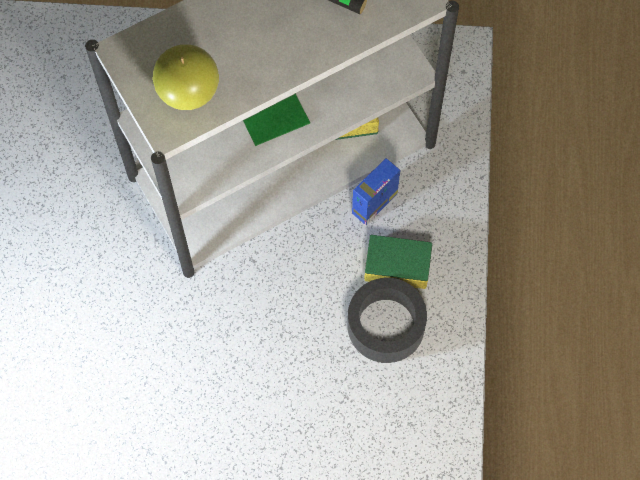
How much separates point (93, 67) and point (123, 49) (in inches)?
2.33

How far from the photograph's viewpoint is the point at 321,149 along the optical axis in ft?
6.580

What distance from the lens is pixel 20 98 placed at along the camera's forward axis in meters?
2.054

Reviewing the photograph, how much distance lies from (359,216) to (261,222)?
139mm

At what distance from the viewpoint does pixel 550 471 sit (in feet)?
8.698

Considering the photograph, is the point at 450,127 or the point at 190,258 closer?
the point at 190,258

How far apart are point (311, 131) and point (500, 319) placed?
1.064 m

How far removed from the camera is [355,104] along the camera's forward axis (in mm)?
1825

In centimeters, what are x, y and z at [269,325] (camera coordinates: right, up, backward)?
(-7.0, -11.9, -192.5)

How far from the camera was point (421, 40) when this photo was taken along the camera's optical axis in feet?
6.847

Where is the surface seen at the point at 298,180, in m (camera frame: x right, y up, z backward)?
(-0.031, 0.085, -1.988)

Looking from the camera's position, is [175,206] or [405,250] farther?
[405,250]

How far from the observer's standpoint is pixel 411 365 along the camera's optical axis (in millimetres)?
1903

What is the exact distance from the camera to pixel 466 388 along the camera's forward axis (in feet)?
6.203

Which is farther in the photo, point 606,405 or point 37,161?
point 606,405

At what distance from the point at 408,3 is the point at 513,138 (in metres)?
1.277

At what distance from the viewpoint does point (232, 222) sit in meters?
1.965
